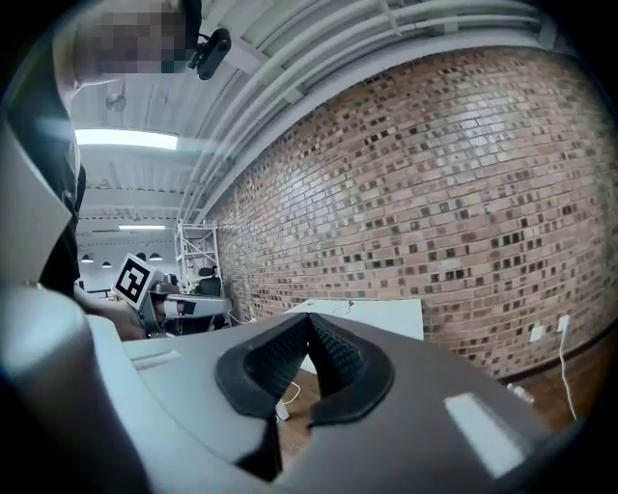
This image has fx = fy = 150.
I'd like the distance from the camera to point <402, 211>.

I'd say 73.0 cm.

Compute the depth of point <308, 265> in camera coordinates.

Looks like 114.9 cm.

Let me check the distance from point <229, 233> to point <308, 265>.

Just about 150.8 cm.

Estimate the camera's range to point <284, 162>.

Maybe 126.7 cm.

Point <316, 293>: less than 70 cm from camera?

nope

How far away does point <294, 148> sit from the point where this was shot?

Close to 118.2 cm.

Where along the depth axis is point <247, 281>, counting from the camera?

Somewhere near 173.7 cm.

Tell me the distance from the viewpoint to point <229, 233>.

Approximately 200.9 cm.

